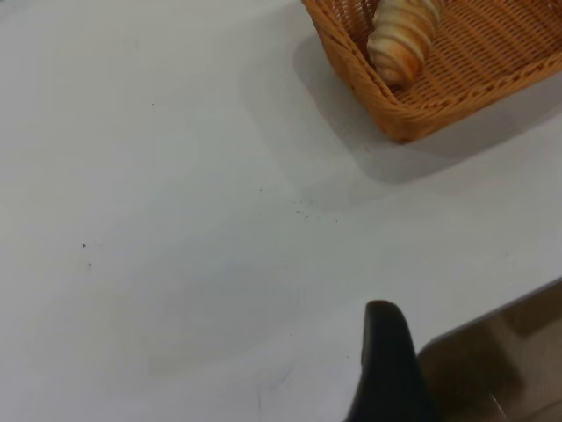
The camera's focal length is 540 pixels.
what depth is the bread at [399, 40] at
48.1 centimeters
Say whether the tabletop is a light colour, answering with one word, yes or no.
Yes
How far apart are the bread at [399, 40] and point [486, 361] in real space, point to point?
90.8 centimeters
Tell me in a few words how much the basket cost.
Can't tell from the photo.
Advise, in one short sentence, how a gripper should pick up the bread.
Grip it gently around its middle so it isn't crushed, and lift it straight up clear of the basket's rim.
